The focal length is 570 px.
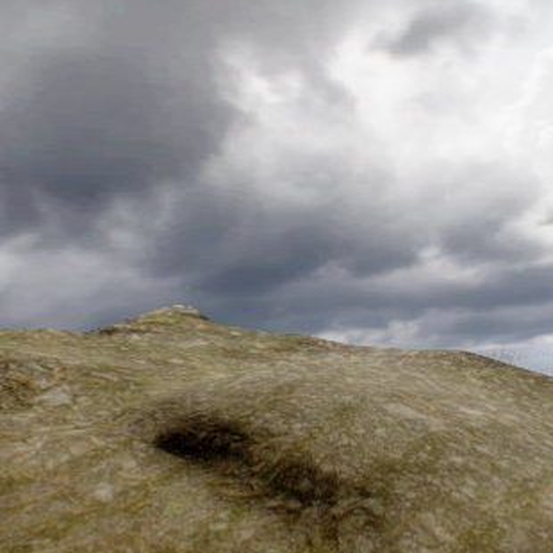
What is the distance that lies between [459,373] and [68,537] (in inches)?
999

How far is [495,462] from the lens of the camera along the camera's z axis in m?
17.9

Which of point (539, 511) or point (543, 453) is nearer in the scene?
point (539, 511)

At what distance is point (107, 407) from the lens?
1016 inches

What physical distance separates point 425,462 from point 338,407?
4032mm

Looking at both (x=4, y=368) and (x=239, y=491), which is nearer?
(x=239, y=491)

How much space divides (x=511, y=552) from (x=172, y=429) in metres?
12.2

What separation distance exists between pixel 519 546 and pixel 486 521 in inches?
50.5

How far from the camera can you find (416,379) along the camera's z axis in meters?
29.4

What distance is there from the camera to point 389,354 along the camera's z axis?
4073cm

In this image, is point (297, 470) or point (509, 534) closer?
point (509, 534)

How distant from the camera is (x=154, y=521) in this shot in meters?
16.1

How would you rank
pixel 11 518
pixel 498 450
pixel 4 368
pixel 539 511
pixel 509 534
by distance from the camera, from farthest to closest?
pixel 4 368 > pixel 498 450 > pixel 11 518 > pixel 539 511 > pixel 509 534

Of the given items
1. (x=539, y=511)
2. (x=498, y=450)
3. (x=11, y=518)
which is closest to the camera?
(x=539, y=511)

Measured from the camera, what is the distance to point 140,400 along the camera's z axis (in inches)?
1043

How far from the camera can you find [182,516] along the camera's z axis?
16.3 m

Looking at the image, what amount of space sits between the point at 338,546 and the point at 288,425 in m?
6.10

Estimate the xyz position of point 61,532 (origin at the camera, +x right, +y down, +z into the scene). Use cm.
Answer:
(-534, 659, 1561)

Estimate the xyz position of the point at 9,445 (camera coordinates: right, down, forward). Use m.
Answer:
(-8.72, 5.71, 20.55)

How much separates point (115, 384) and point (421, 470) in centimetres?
1581

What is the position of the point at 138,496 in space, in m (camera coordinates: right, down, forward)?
(-3.82, 6.39, 17.24)

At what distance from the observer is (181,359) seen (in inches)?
1469

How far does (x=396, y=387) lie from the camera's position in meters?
24.3
